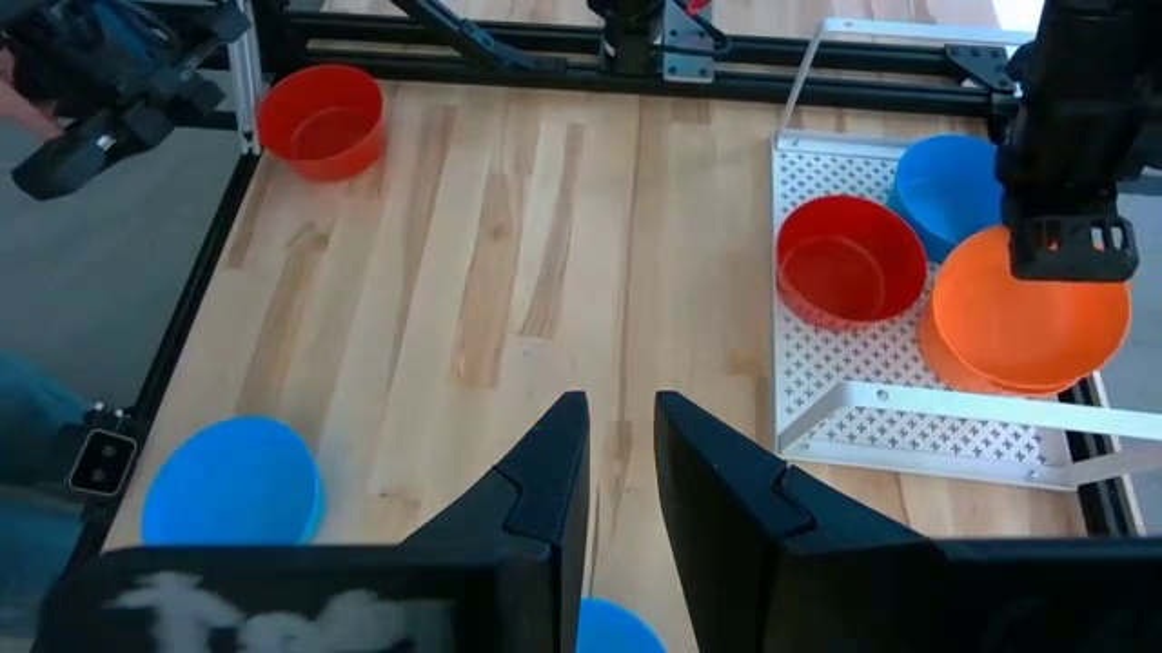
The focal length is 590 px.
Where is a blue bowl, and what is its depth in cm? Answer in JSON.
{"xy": [236, 492], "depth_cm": 44.5}
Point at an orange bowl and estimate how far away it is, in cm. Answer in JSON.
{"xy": [1035, 332], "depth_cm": 45.1}
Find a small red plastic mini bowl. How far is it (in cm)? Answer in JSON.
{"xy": [848, 251], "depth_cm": 52.3}
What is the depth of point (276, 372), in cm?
49.0
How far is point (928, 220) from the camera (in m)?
0.531
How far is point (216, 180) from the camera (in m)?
0.574
